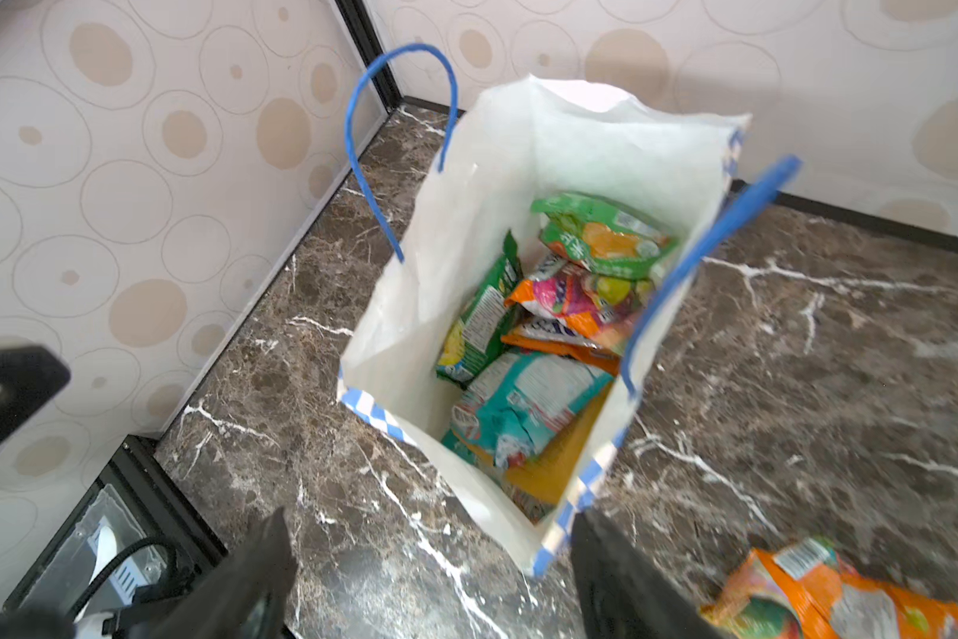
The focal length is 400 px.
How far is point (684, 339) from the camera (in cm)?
45.6
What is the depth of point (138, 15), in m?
0.459
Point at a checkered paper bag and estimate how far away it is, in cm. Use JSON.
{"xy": [547, 137], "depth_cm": 35.7}
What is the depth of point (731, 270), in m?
0.469
